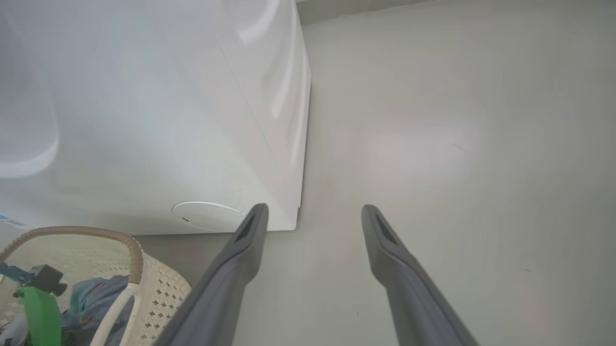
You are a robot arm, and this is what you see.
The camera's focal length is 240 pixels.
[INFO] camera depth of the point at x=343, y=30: 28.5 in
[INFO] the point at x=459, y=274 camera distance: 11.4 in
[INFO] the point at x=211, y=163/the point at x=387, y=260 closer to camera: the point at x=387, y=260
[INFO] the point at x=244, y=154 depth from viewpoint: 8.4 in
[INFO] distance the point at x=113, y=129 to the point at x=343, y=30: 28.7 in
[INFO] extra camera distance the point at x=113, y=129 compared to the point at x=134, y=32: 2.6 in
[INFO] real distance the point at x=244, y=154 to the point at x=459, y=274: 11.6 in
